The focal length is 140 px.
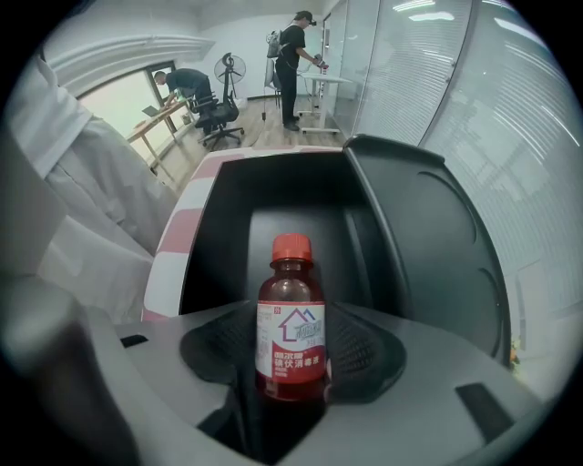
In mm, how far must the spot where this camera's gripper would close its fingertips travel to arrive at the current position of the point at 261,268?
43

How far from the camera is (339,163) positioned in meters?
0.127

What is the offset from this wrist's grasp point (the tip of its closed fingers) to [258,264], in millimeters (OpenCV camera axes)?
(-30, -20, 32)

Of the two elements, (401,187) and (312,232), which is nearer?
(401,187)

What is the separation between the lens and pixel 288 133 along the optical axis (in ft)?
4.751

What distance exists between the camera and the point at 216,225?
10.5 centimetres

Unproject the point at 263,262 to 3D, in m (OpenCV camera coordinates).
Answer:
(-0.031, 0.031, 0.139)

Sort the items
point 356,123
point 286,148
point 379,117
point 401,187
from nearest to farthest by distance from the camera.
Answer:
1. point 401,187
2. point 286,148
3. point 379,117
4. point 356,123

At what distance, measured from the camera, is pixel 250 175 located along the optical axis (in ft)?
0.446

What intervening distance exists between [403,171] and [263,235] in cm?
15.7

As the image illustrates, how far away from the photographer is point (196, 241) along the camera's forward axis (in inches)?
3.15

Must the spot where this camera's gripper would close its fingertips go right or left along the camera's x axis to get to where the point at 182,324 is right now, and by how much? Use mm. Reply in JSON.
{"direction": "left", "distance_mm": 40}

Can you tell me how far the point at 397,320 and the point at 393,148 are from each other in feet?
0.497

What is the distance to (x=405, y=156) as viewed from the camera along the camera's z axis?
0.112m

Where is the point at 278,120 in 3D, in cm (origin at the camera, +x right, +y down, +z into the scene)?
(-21.8, -161.0, 163.9)

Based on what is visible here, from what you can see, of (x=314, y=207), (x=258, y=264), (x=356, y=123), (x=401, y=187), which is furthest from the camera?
(x=356, y=123)

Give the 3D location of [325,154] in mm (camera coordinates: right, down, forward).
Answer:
(30, -75, 118)

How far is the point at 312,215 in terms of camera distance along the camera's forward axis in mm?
161

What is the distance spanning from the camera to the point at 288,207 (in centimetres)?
16.7

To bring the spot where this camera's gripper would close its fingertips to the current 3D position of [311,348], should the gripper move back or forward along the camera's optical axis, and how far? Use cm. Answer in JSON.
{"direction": "back", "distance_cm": 3.7}

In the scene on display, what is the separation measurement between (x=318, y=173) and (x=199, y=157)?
1605 millimetres

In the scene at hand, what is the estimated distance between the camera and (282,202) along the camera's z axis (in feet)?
0.550

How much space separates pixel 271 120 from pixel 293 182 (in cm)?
217.2

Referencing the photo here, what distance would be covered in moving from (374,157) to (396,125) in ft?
4.255

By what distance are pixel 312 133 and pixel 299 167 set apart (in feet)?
5.972

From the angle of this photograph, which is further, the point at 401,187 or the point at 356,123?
the point at 356,123

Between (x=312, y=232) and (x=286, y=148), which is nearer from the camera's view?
(x=312, y=232)
